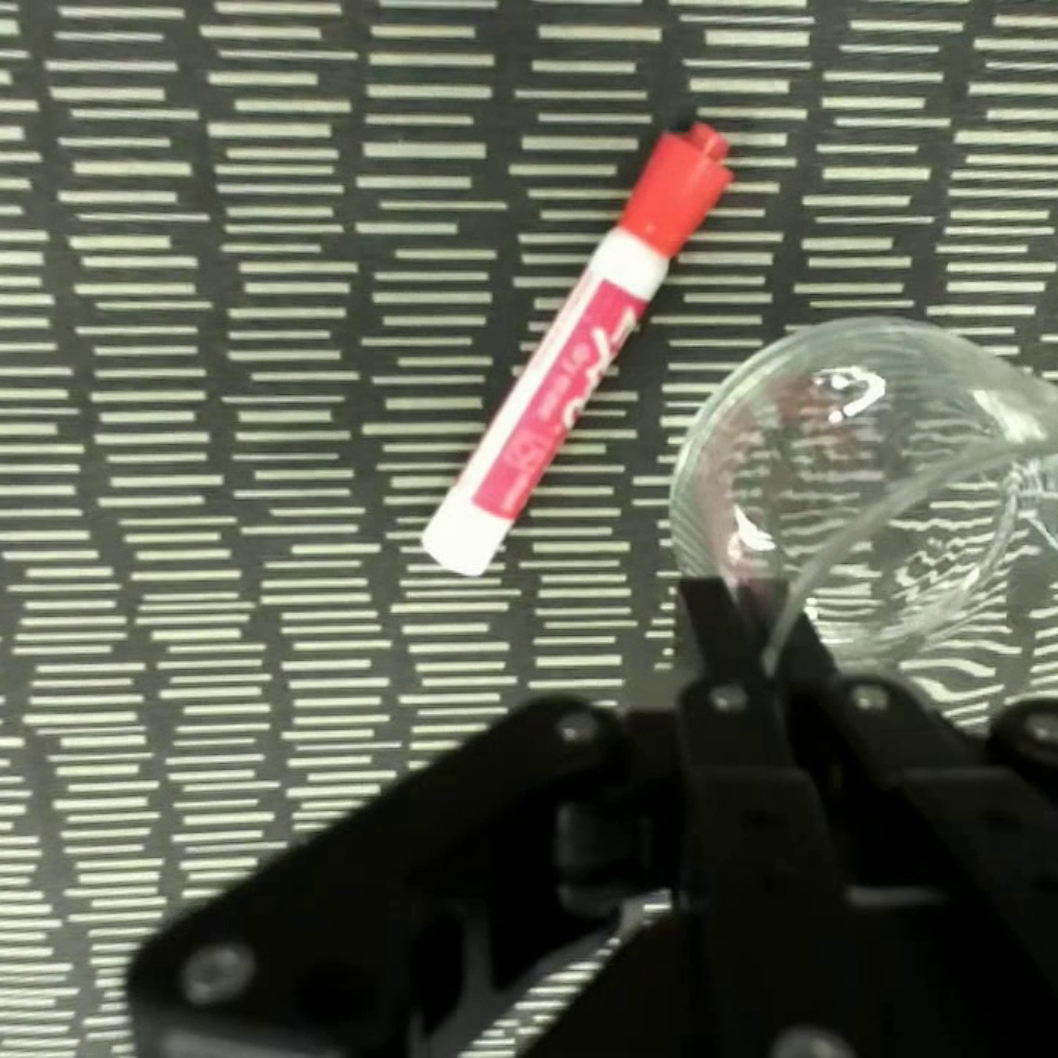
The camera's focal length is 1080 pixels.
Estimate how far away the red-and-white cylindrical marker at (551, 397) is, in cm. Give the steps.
Actual size ≈ 12.1 cm
Edge pixels: (448, 569), (713, 130)
Size in pixels = √((713 − 448)² + (569 − 130)²) = 513 px
Depth = focal length × actual size ÷ size in pixels = 1080 × 12.1 ÷ 513 = 25.5 cm
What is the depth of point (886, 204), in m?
0.261
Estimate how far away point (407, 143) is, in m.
0.248
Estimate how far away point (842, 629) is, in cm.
24.3
